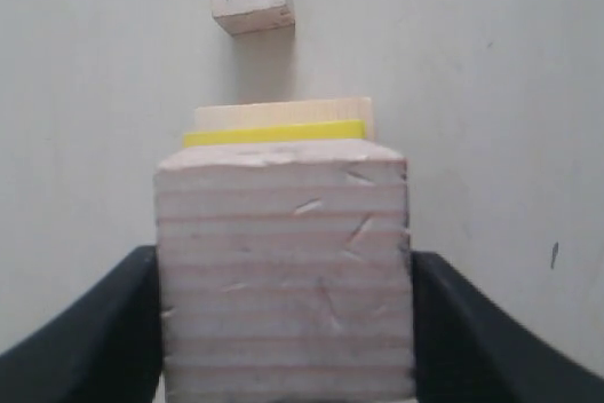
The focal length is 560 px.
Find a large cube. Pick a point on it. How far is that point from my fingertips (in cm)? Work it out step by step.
Where the fingertips would meet: pixel (294, 290), depth ≈ 12.0 cm
Large cube: pixel (283, 237), depth ≈ 10.8 cm
Ahead = object depth - fingertip depth = 10.8 - 12.0 = -1.2 cm
Right of the fingertips ≈ -0.2 cm
Down from the fingertips ≈ -1.3 cm
Straight-line distance = sqrt(ahead^2 + right^2 + down^2) = sqrt((-1.2)^2 + (-0.2)^2 + (-1.3)^2) = 1.8 cm
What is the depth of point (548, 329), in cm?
29.4
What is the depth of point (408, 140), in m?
0.310
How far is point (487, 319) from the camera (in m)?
0.090
